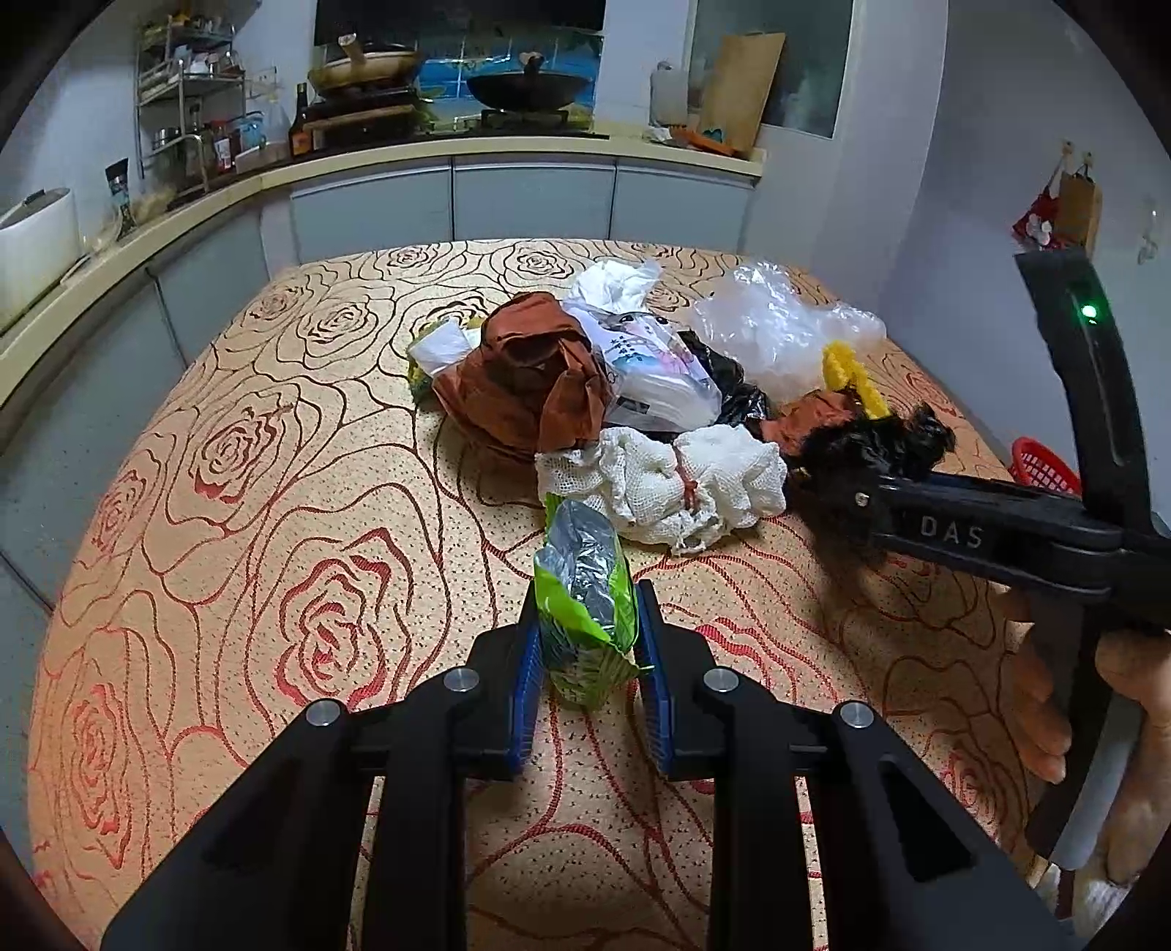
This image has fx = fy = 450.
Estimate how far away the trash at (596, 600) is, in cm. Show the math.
Actual span ≈ 2.1 cm
Edges: (538, 608), (633, 596)
Span in the image = √((633 − 538)² + (608 − 596)²) = 96 px
Depth = focal length × actual span ÷ span in the image = 450 × 2.1 ÷ 96 = 9.8 cm
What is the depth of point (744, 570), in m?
0.172
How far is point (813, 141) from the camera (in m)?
0.676
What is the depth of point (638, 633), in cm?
9.5
